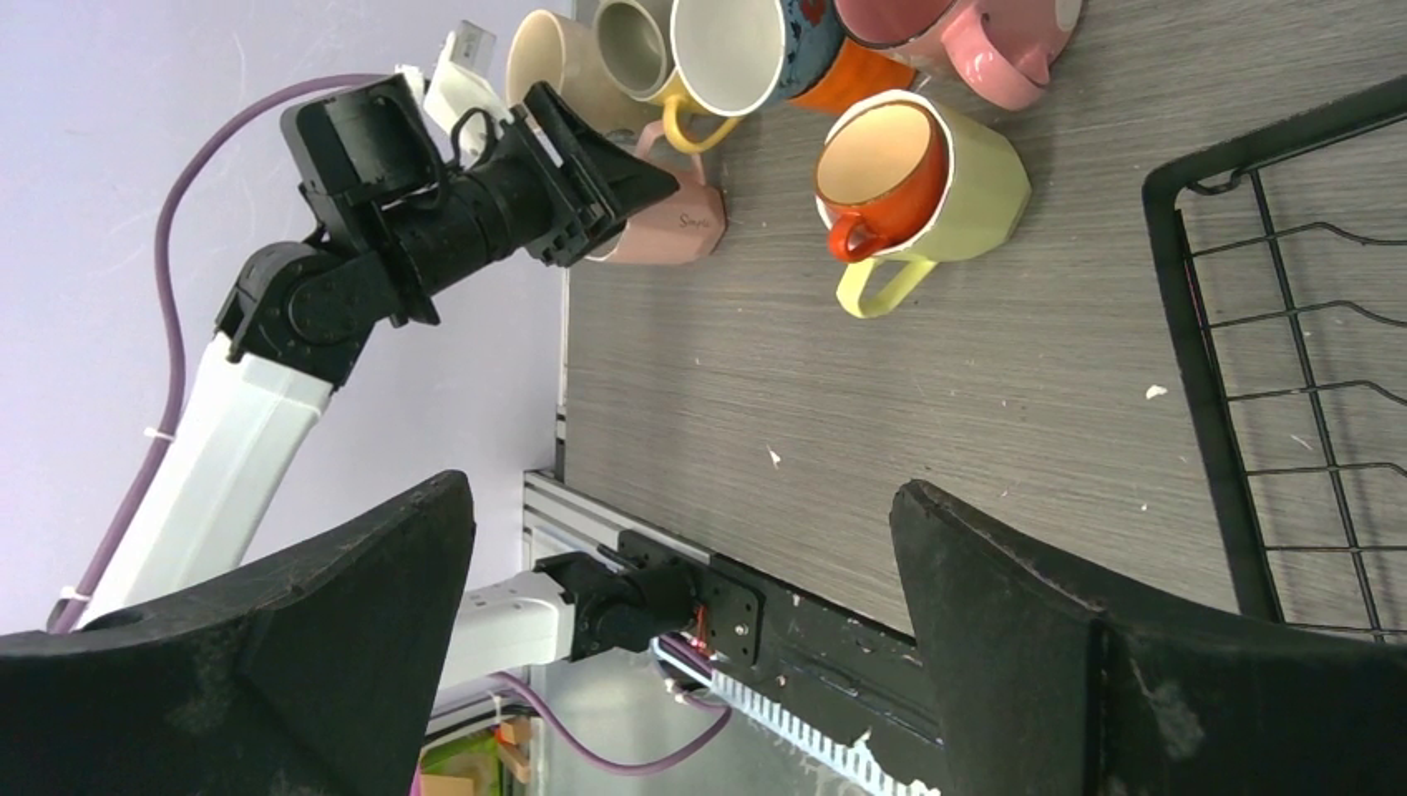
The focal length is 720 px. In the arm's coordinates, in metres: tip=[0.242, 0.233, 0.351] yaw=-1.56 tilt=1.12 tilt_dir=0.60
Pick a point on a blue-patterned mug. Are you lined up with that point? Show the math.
Blue-patterned mug: pixel (754, 45)
Going straight down, the gripper lands at: (1177, 428)
Offset right in the picture ≈ -0.168 m
Offset up in the picture ≈ 0.213 m
Picture right, in the arm's axes = (cos(yaw), sin(yaw)) = (cos(-1.56), sin(-1.56)) = (0.011, -1.000)
Picture up, in the arm's axes = (-sin(yaw), cos(yaw)) = (1.000, 0.011)
Move = offset right · picture right + offset up · picture up = -0.168 · (0.011, -1.000) + 0.213 · (1.000, 0.011) = (0.211, 0.170) m
Goal = tip + move = (0.242, 0.233) + (0.211, 0.170) = (0.453, 0.403) m
Distance to move = √(0.211² + 0.170²) = 0.271 m
Lined up (within 0.02 m)? 0.271 ≥ 0.02, so no
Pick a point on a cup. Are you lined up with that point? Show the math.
Cup: pixel (969, 224)
Going straight down, the gripper lands at: (1177, 428)
Offset right in the picture ≈ -0.074 m
Offset up in the picture ≈ 0.107 m
Picture right, in the arm's axes = (cos(yaw), sin(yaw)) = (cos(-1.56), sin(-1.56)) = (0.011, -1.000)
Picture up, in the arm's axes = (-sin(yaw), cos(yaw)) = (1.000, 0.011)
Move = offset right · picture right + offset up · picture up = -0.074 · (0.011, -1.000) + 0.107 · (1.000, 0.011) = (0.106, 0.075) m
Goal = tip + move = (0.242, 0.233) + (0.106, 0.075) = (0.348, 0.308) m
Distance to move = √(0.106² + 0.075²) = 0.130 m
Lined up (within 0.02 m)? 0.130 ≥ 0.02, so no
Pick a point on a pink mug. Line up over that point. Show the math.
Pink mug: pixel (999, 37)
Going straight down, the gripper lands at: (1177, 428)
Offset right in the picture ≈ -0.050 m
Offset up in the picture ≈ 0.191 m
Picture right, in the arm's axes = (cos(yaw), sin(yaw)) = (cos(-1.56), sin(-1.56)) = (0.011, -1.000)
Picture up, in the arm's axes = (-sin(yaw), cos(yaw)) = (1.000, 0.011)
Move = offset right · picture right + offset up · picture up = -0.050 · (0.011, -1.000) + 0.191 · (1.000, 0.011) = (0.190, 0.052) m
Goal = tip + move = (0.242, 0.233) + (0.190, 0.052) = (0.432, 0.285) m
Distance to move = √(0.190² + 0.052²) = 0.197 m
Already lined up (within 0.02 m)? 0.197 ≥ 0.02, so no
